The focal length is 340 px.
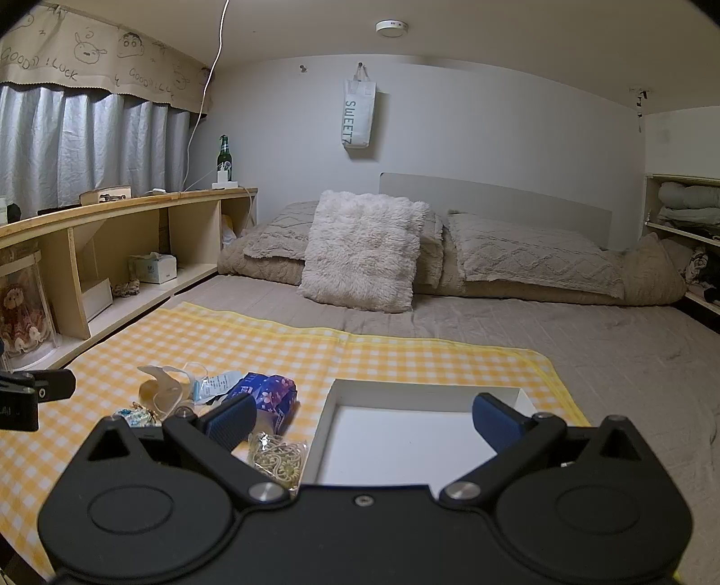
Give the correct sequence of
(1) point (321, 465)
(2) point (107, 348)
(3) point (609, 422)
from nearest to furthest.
1. (3) point (609, 422)
2. (1) point (321, 465)
3. (2) point (107, 348)

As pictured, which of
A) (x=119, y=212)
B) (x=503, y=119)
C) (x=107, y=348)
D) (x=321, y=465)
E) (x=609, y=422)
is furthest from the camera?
(x=503, y=119)

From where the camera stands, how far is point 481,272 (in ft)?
3.528

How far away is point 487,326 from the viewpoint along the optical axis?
34.81 inches

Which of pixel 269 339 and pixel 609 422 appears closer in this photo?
pixel 609 422

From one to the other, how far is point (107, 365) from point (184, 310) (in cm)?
32.2

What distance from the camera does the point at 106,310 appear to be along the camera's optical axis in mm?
699

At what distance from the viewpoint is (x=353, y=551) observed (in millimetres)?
45

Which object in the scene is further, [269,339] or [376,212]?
[376,212]

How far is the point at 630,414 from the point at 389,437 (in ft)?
1.590

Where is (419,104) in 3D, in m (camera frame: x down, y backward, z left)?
(-0.892, -1.229, -0.229)

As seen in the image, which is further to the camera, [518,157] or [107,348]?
[518,157]

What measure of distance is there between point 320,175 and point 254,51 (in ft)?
2.262

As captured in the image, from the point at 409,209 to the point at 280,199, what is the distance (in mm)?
711

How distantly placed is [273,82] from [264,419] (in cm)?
147.3

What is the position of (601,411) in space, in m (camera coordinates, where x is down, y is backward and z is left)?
(0.191, -0.509, -0.452)

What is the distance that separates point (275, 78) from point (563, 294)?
4.991 ft

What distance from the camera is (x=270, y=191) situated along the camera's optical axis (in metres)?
1.422

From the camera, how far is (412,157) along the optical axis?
4.323 ft

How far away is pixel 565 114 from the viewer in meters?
1.151

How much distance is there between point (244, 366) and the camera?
2.069 feet

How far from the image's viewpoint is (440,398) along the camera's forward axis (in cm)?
52.5

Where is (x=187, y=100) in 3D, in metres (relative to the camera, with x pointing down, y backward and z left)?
(-0.944, -1.117, 0.794)
